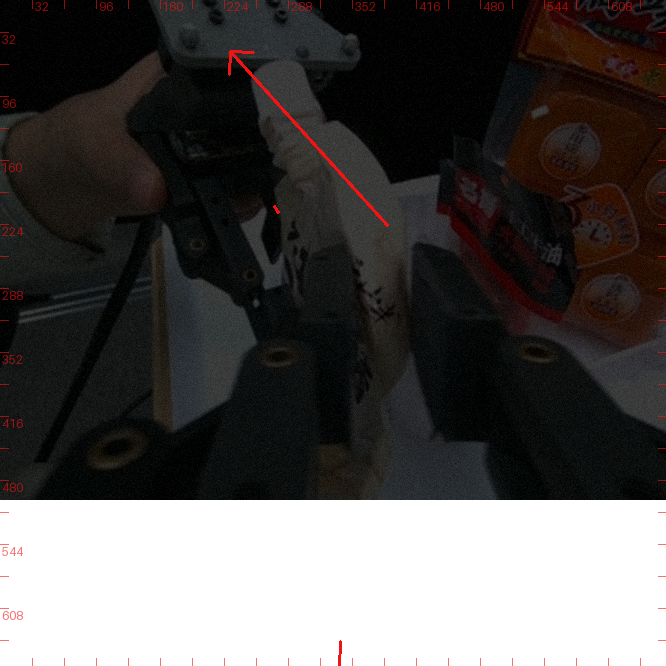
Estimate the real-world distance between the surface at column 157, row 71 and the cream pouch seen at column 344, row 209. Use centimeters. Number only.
12.5
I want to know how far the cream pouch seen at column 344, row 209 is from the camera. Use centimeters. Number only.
12.1
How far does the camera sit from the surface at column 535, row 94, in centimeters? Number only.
28.4
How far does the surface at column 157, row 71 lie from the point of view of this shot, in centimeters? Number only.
19.4
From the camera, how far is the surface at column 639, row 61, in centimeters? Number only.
25.8
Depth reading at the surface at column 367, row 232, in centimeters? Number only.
11.6
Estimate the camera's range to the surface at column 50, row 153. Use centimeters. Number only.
21.8
